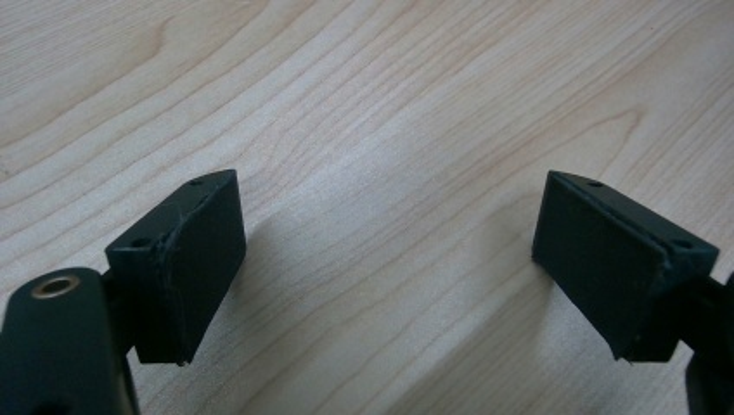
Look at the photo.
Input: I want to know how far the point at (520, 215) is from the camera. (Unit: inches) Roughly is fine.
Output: I'd estimate 4 in.
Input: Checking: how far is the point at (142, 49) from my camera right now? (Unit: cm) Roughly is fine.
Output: That's 13 cm.
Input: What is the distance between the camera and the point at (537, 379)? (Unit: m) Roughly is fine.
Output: The camera is 0.09 m from the point at (537, 379).
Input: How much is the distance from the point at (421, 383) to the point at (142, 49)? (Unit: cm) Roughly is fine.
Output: Roughly 14 cm in a straight line.
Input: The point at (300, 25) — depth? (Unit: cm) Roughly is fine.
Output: 13 cm.
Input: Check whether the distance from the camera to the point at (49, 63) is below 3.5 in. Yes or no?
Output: No.
